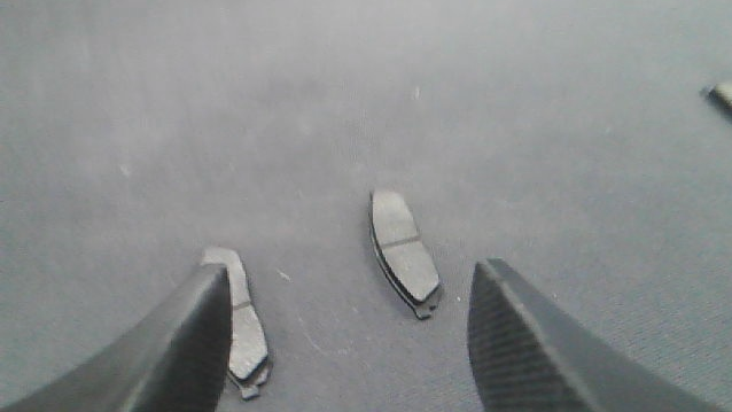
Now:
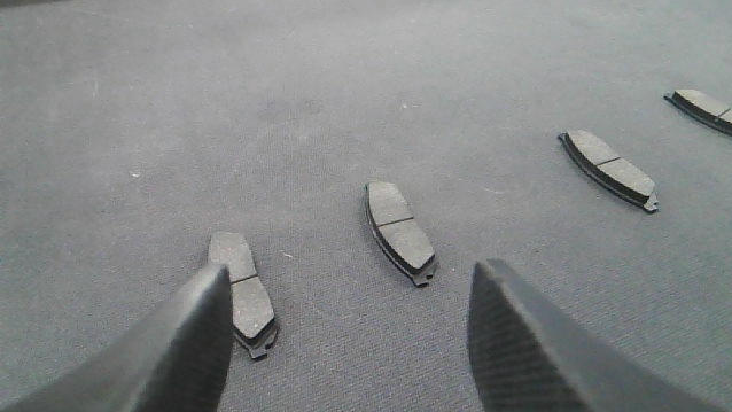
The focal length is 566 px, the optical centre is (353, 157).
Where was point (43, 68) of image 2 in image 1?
[29, 31]
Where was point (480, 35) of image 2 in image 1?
[505, 2]
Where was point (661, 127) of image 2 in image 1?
[695, 129]
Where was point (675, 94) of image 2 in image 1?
[714, 88]
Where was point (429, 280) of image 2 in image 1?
[432, 312]
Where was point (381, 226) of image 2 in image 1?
[384, 247]
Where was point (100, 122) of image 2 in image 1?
[90, 102]
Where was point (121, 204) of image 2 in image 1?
[110, 206]
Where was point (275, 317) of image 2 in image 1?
[269, 353]
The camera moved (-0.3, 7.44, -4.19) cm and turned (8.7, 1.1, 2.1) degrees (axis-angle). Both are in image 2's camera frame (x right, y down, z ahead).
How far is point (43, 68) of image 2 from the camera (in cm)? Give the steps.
In image 1: (29, 31)
Lens distortion: small
Corrected for the turn = (29, 31) rotated by (-8.7, -1.1, -2.1) degrees = (18, 130)
Disparity in y = 130 - 68 = 62 px
Pixels from centre = 130 - 157 = -27 px
Depth = (focal length · move down - pixels from centre · move ahead) / disparity = (566 · 7.44 - (-27) · (-4.19)) / 62 = (4211.04 - 113.13) / 62 = 4097.91 / 62 = 66.1 cm
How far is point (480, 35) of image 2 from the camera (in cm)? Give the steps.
In image 1: (505, 2)
Lens distortion: small
Corrected for the turn = (505, 2) rotated by (-8.7, -1.1, -2.1) degrees = (485, 87)
Disparity in y = 87 - 35 = 52 px
Pixels from centre = 87 - 157 = -70 px
Depth = (focal length · move down - pixels from centre · move ahead) / disparity = (566 · 7.44 - (-70) · (-4.19)) / 52 = (4211.04 - 293.3) / 52 = 3917.74 / 52 = 75.3 cm
